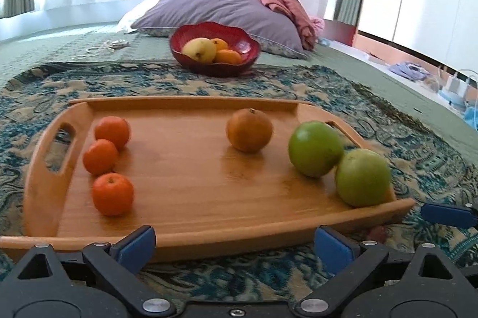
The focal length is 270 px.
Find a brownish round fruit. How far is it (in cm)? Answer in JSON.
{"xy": [249, 130], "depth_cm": 28.2}
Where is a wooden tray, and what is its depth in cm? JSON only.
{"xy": [184, 223], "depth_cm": 20.9}
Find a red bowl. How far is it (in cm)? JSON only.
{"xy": [215, 47], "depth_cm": 56.2}
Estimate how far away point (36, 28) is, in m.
1.21
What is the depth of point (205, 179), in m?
0.26
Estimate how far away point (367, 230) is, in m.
0.23
